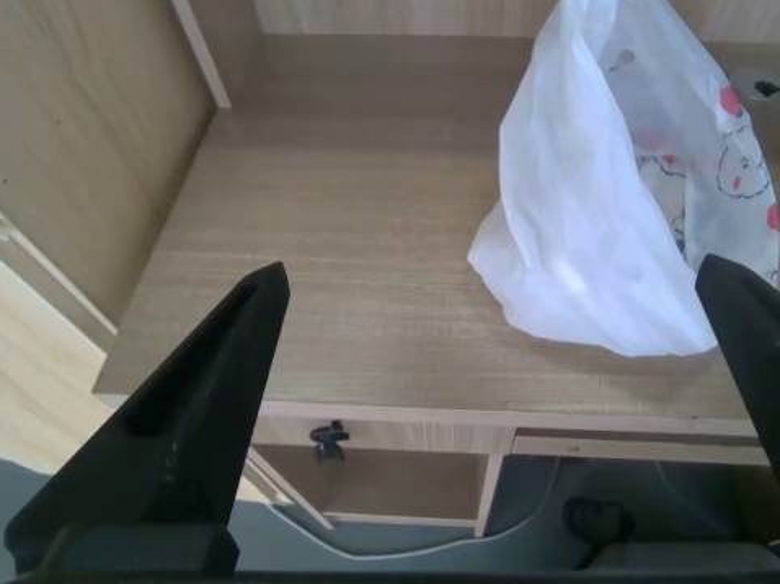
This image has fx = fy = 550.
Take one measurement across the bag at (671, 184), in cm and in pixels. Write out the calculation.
Actual size ≈ 21.6 cm
Edge pixels: (500, 142), (775, 210)
Size in the image = √((775 - 500)² + (210 - 142)²) = 283 px
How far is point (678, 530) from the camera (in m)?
0.982
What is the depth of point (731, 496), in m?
1.012
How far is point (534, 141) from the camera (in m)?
0.391
